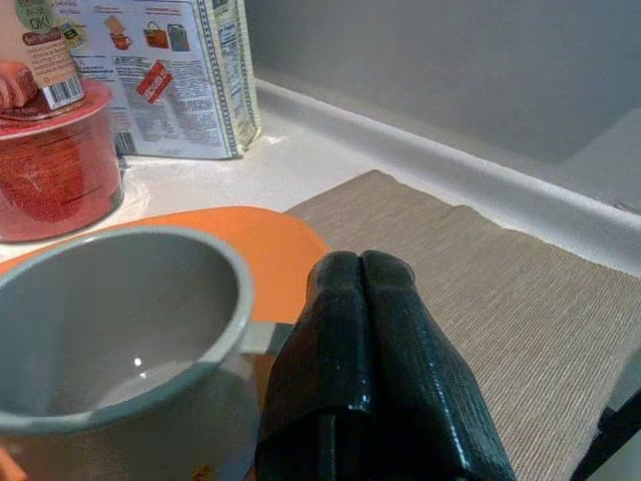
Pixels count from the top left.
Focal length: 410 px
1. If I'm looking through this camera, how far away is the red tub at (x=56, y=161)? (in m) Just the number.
0.26
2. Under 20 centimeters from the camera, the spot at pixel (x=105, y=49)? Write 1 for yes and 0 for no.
0
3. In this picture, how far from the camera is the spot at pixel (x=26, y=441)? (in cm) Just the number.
9
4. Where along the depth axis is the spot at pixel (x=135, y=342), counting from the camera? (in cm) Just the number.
16
